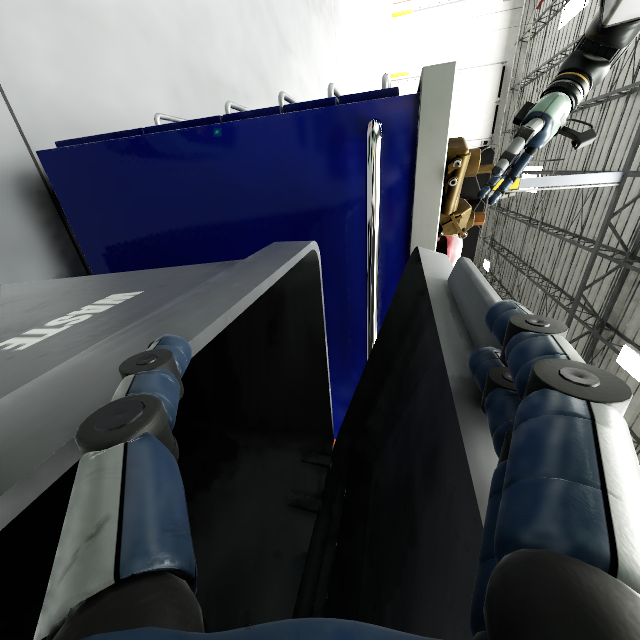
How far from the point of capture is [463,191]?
5.044 ft

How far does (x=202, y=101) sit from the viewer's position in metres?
1.362

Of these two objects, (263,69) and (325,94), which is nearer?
(263,69)

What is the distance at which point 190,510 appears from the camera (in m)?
0.514

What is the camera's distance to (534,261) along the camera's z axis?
49.695 feet

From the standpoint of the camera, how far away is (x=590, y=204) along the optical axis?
35.998 ft

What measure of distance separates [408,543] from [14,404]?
32.6cm

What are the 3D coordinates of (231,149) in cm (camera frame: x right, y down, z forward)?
(-16.5, -31.7, 51.7)

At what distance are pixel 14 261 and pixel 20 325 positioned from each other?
2.161 ft

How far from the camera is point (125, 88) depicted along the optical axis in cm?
98.2

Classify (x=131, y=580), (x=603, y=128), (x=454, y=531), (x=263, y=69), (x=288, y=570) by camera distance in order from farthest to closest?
(x=603, y=128), (x=263, y=69), (x=288, y=570), (x=454, y=531), (x=131, y=580)

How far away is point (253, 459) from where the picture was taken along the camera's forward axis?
1.967 ft

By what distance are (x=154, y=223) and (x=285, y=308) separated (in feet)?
1.320

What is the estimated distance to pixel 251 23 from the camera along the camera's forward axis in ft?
5.765

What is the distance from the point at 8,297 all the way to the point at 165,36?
1.333 m

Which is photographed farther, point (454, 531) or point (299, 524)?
point (299, 524)

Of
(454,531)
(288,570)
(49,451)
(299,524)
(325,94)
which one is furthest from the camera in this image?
(325,94)

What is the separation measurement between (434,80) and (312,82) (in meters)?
3.400

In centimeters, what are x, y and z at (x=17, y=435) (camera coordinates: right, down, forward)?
(-11.8, 4.5, 10.9)

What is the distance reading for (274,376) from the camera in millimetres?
558

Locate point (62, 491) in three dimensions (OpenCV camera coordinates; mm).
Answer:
(-519, 346, 561)

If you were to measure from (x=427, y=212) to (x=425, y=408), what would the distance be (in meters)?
0.328

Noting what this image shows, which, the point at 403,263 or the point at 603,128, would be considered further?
the point at 603,128
